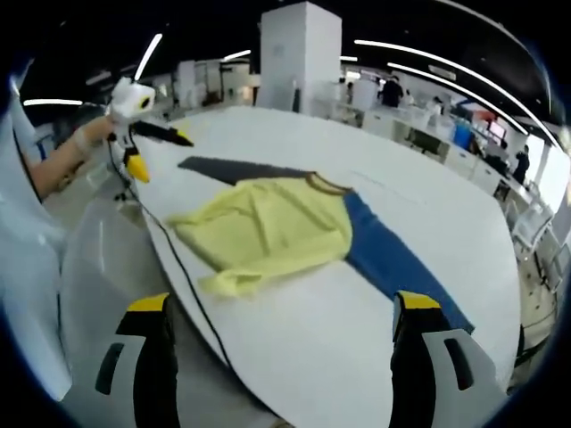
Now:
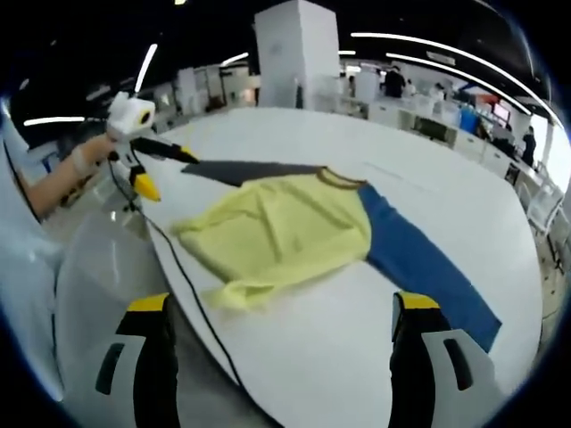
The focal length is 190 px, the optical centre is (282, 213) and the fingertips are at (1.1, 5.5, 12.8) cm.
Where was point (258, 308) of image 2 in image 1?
[247, 296]
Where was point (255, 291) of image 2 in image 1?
[245, 279]
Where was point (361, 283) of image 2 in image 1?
[340, 280]
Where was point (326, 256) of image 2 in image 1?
[309, 253]
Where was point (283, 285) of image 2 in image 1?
[270, 276]
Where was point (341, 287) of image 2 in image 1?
[321, 282]
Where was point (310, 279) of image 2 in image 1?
[294, 272]
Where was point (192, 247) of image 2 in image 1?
[187, 239]
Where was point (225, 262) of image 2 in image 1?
[218, 254]
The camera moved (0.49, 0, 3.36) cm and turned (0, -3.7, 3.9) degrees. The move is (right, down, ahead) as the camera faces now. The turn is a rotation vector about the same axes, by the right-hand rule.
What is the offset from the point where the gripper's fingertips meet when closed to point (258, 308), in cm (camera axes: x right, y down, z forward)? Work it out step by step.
Match in image 1: (247, 296)
Lens distortion: too large to triangulate
Depth by eye ≈ 22.7 cm
Right of the camera ≈ -3.2 cm
Down from the camera ≈ 12.6 cm
From the fingertips = (right, down, depth) - fingertips = (-3.2, 12.6, 22.7) - (1.1, 5.5, 12.8) = (-4.3, 7.1, 9.9) cm
Between the fingers? no
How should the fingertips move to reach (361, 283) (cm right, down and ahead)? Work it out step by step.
Match in image 1: (340, 280)
Lens distortion: too large to triangulate
Depth by eye ≈ 24.2 cm
Right of the camera ≈ 11.3 cm
Down from the camera ≈ 10.0 cm
From the fingertips = (right, down, depth) - fingertips = (11.3, 10.0, 24.2) - (1.1, 5.5, 12.8) = (10.2, 4.5, 11.4) cm
Between the fingers? no
